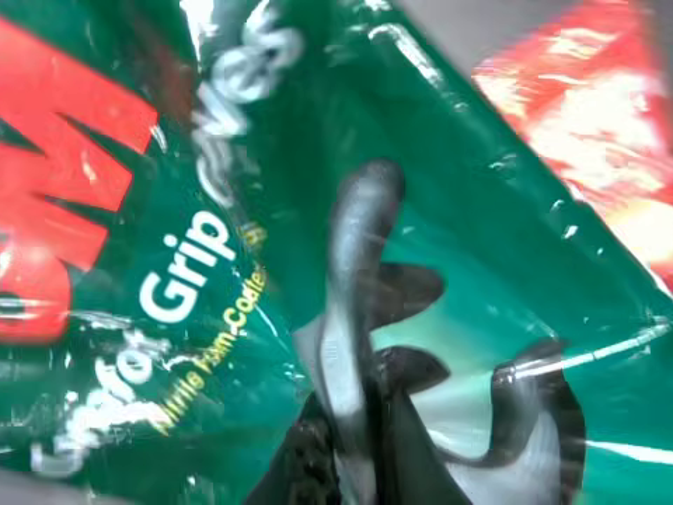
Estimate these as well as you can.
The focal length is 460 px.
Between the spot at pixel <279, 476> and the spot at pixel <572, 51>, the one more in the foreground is the spot at pixel <279, 476>.
